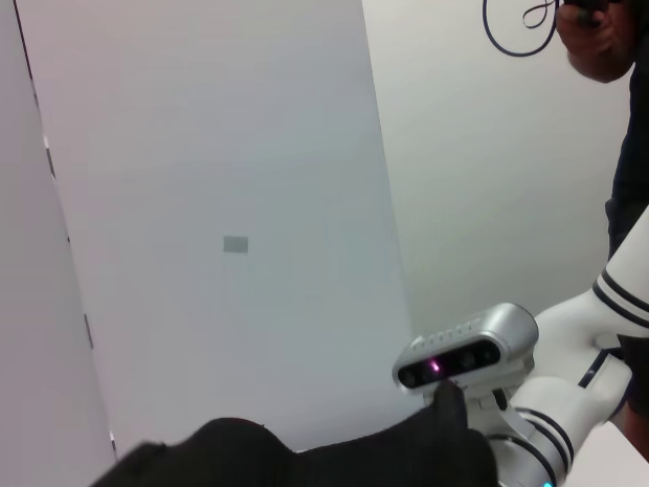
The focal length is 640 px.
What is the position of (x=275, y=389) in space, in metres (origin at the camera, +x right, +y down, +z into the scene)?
(-0.063, 0.190, 0.827)

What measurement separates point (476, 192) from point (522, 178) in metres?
0.137

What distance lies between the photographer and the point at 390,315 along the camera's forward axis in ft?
2.684

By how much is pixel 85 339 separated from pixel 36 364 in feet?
0.397

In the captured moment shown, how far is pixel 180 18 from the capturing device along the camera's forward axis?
776 millimetres

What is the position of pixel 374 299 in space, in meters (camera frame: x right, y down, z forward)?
(0.064, 0.071, 0.815)

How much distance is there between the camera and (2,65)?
728mm

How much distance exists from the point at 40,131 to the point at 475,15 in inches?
53.55

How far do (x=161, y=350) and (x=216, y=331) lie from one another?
75mm

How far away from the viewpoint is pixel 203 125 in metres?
0.791

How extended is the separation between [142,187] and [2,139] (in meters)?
0.165

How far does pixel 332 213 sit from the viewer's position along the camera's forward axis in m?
0.802

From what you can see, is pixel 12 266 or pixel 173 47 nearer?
pixel 12 266

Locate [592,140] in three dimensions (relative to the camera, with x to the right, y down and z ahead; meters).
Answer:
(0.769, -0.294, 1.858)

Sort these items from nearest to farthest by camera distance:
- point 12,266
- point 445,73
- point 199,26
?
point 12,266
point 199,26
point 445,73

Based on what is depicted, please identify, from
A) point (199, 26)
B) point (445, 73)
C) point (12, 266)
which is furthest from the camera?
point (445, 73)

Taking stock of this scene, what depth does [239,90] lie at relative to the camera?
78.6cm

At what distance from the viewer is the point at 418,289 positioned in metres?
1.911

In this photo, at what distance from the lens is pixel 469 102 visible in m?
1.840

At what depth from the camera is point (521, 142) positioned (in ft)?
6.103

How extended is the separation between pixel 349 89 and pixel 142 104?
0.835 ft

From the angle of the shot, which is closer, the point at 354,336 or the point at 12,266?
the point at 12,266
